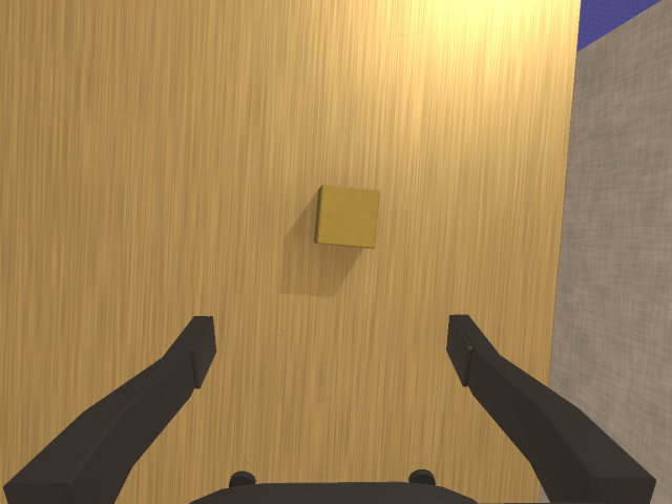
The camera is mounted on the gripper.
The estimated depth of the cube seen at (347, 216) from the camera is 27.3cm.
The range from the camera to the surface at (75, 21) is 28.5cm.
The photo places the surface at (407, 123) at a depth of 31.1cm.
In this image, the depth of the surface at (95, 211) is roughly 29.3cm.
The camera sees the surface at (452, 411) at a depth of 32.6cm.
From the viewpoint of this photo, the surface at (463, 5) is 31.1cm away.
